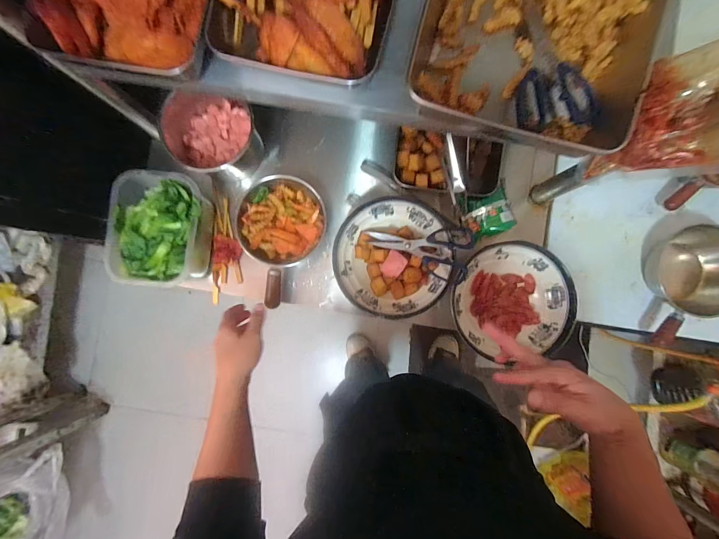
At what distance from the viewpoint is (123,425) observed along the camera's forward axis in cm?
147.1

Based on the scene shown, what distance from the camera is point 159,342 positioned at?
1577mm

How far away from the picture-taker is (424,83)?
37.9 cm

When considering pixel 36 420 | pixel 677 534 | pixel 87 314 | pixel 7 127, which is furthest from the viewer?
pixel 87 314

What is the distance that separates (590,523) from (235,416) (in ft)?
1.466

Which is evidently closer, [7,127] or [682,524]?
[682,524]

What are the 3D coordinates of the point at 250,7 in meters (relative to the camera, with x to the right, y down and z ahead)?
(-0.123, -0.297, 0.368)

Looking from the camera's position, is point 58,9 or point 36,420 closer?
point 58,9

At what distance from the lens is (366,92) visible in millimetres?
427

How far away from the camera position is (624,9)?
377 millimetres

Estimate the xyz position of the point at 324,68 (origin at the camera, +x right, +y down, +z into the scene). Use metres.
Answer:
(-0.041, -0.231, 0.374)

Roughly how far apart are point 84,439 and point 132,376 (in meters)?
0.272

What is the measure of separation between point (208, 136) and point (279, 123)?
0.135m

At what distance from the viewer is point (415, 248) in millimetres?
566

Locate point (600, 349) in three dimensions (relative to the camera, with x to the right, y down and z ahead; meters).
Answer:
(1.002, 0.332, 1.355)

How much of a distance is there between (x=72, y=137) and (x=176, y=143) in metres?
0.310

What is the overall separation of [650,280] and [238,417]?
0.836m

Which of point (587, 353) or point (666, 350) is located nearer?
point (666, 350)

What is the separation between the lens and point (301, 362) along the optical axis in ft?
4.729

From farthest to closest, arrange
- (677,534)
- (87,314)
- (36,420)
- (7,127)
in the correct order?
(87,314) > (36,420) > (7,127) > (677,534)

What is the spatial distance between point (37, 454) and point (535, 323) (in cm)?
158.1

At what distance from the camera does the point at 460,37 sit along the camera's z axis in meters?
0.395

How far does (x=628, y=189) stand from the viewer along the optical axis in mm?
698
